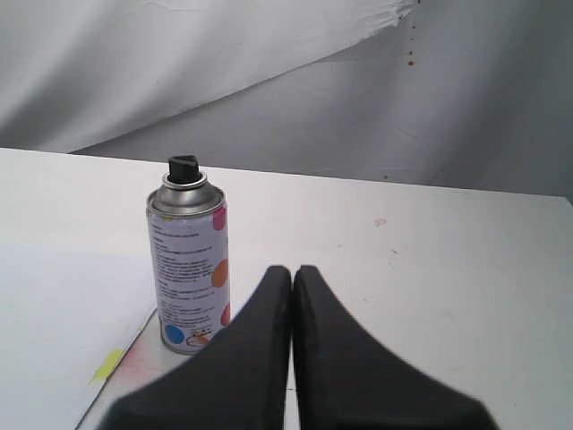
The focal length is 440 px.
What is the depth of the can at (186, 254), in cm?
34.2
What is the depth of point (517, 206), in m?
0.634
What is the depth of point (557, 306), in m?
0.438
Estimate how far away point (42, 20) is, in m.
0.909
